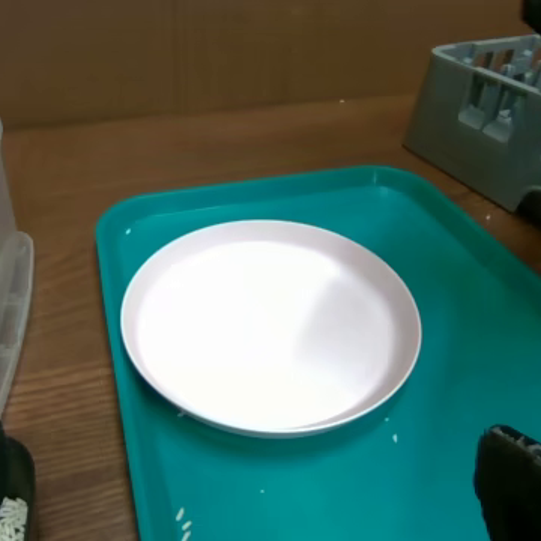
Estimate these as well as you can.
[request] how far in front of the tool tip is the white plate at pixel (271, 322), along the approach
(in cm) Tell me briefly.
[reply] Estimated 20.3 centimetres.
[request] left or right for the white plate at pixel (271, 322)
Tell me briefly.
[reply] Looks like right.
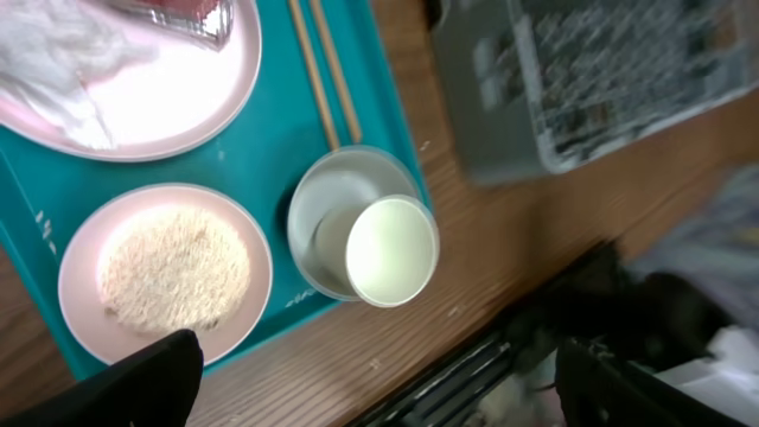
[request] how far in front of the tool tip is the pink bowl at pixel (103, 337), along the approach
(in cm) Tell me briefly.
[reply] Estimated 11.0 centimetres.
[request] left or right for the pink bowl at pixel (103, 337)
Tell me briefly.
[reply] Looks like left.
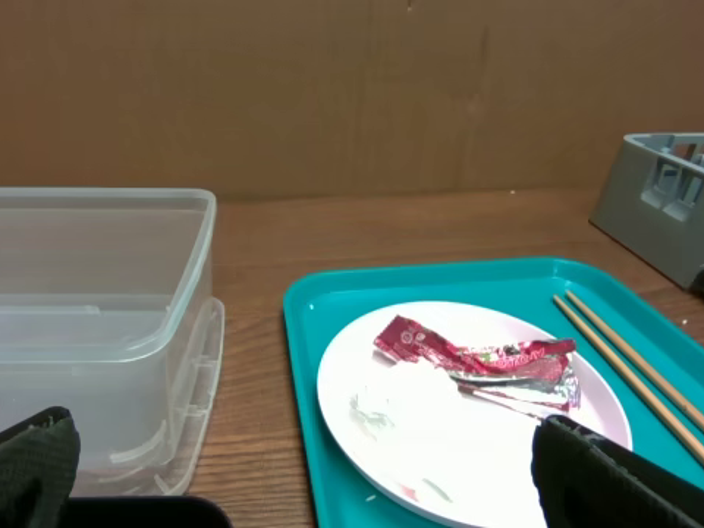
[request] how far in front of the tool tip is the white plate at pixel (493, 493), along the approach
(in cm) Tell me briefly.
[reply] Estimated 10.5 centimetres.
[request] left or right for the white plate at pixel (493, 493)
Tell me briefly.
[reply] Looks like right.
